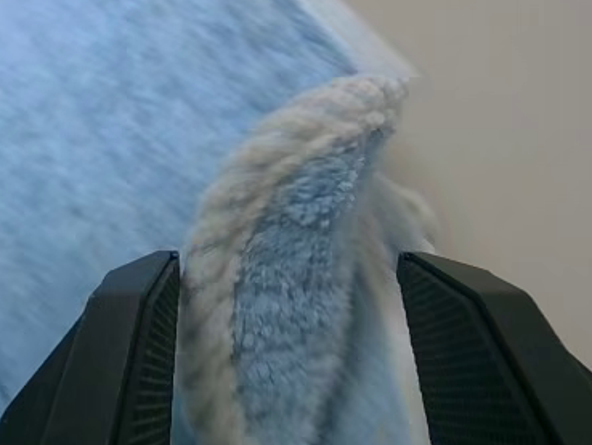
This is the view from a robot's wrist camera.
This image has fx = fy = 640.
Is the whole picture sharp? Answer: No, the image is soft, and the background is especially blurry.
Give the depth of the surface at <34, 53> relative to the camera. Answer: About 14.3 cm.
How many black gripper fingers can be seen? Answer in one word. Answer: Two
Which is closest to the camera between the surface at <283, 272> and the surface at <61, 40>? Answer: Looks like the surface at <283, 272>.
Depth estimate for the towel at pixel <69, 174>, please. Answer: Around 12.7 cm.
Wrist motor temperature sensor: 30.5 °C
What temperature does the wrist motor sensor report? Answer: 30.5 °C
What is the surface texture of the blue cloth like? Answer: soft and fuzzy
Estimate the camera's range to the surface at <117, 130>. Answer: It's roughly 13.4 cm from the lens.
